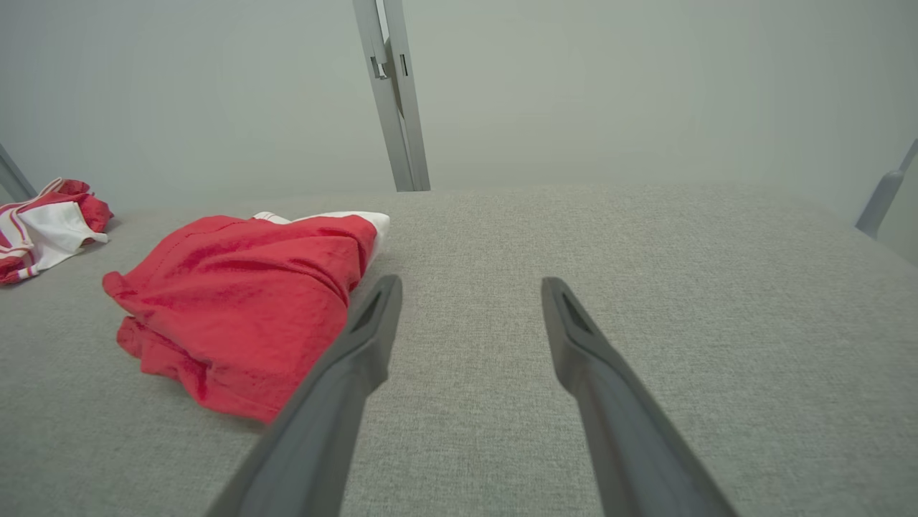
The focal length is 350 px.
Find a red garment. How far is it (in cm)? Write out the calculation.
Pixel: (234, 293)
Edges: (189, 394), (255, 219)
Size in pixels = √((255 − 189)² + (394 − 219)²) = 187 px
True size ≈ 11.8 cm
Depth = focal length × true size ÷ size in pixels = 350 × 11.8 ÷ 187 = 22.1 cm
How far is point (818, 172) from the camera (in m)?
0.667
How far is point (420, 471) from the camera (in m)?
0.171
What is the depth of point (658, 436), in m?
0.060
